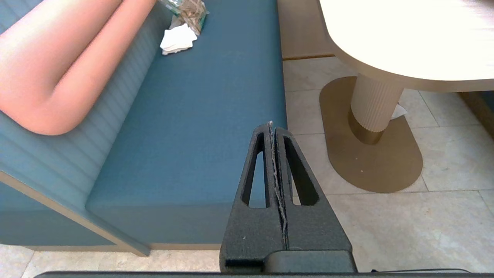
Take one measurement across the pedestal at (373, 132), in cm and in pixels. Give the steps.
Physical span ≈ 43.0 cm
Endpoints: (327, 146), (407, 123)
Apparent span = √((407 - 327)² + (146 - 123)²) = 83 px
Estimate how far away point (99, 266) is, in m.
1.01
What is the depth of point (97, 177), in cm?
70.8
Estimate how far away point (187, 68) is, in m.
0.95
